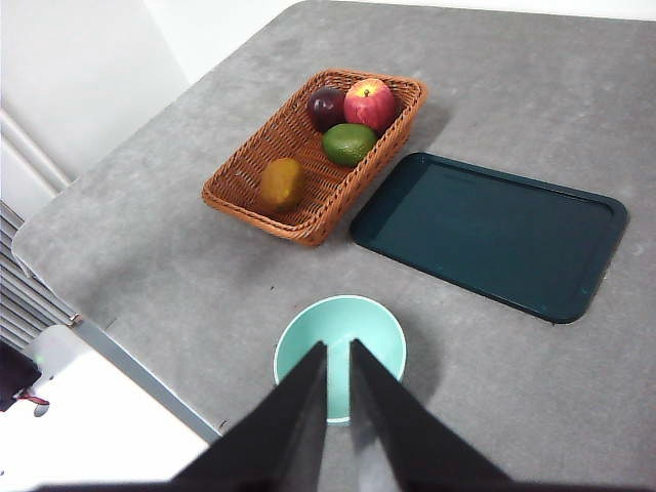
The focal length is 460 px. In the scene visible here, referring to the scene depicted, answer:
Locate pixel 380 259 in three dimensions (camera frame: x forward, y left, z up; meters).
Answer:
(0.528, -0.051, -0.017)

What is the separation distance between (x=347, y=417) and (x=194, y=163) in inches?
19.95

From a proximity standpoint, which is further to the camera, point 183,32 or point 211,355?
point 183,32

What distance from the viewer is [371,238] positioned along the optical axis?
0.55m

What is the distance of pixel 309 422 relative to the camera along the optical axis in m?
0.09

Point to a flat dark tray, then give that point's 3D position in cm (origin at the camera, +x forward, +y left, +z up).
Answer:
(489,232), at (50.8, -16.8, 1.4)

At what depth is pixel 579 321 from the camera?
425 mm

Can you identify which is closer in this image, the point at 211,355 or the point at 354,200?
the point at 211,355

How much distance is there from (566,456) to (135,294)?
1.653ft

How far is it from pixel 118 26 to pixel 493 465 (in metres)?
1.60

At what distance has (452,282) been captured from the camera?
1.581 feet

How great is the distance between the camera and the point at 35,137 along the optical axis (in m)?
1.33

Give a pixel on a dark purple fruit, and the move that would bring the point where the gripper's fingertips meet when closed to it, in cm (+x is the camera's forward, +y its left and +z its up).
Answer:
(327, 106), offset (50.6, 1.3, 21.8)

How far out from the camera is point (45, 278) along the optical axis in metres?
0.66

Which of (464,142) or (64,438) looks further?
(464,142)

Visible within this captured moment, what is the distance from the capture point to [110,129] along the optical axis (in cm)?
147.7

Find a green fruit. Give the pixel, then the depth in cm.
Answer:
(349, 144), 58.4 cm

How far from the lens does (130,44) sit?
1.41 meters

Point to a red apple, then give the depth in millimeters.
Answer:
(371, 101), 596 millimeters

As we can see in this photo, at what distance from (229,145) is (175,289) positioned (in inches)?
10.95

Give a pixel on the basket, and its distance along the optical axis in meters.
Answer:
(247, 154), 0.626 meters

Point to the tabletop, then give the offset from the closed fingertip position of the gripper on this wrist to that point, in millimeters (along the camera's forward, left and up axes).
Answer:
(183, 276), offset (469, 196, -11)

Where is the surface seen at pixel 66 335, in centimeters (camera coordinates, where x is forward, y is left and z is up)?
(58.2, 33.8, -11.4)
